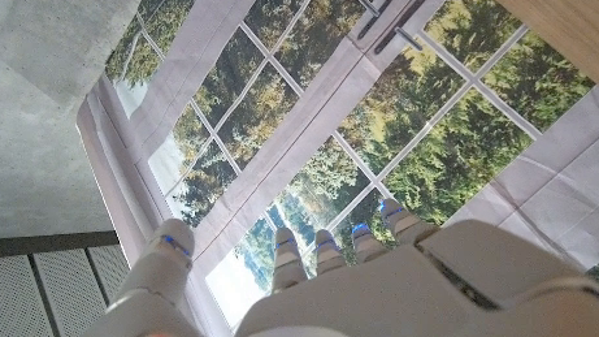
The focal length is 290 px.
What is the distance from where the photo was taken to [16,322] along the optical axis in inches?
42.69

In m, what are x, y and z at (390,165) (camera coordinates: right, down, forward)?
(0.153, -0.003, 0.477)

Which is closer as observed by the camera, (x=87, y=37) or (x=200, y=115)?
(x=200, y=115)

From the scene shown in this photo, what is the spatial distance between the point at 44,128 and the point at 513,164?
1332mm

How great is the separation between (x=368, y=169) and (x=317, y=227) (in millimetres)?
131

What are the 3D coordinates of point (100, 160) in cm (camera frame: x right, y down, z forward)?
(-56.2, -1.5, 88.4)

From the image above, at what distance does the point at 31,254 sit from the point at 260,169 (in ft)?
4.176

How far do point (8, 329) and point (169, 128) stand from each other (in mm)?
967

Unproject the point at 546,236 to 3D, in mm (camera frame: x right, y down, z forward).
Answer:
(332, 83, 359)

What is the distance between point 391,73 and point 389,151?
122mm

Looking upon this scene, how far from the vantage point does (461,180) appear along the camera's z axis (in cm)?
41.9

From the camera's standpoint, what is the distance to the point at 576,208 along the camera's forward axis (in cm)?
35.0

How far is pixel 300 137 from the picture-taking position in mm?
571

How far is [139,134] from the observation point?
2.744ft

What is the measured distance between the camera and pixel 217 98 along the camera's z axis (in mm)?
701

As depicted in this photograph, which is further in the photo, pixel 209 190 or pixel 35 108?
pixel 35 108

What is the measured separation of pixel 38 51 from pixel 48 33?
0.060 metres

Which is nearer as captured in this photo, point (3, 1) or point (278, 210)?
point (278, 210)

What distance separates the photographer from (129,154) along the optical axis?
2.773ft

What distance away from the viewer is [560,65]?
38.6cm

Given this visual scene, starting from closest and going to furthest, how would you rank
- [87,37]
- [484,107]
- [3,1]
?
[484,107] → [3,1] → [87,37]

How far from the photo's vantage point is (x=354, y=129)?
51.9cm

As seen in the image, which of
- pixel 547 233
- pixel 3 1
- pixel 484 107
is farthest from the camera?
pixel 3 1
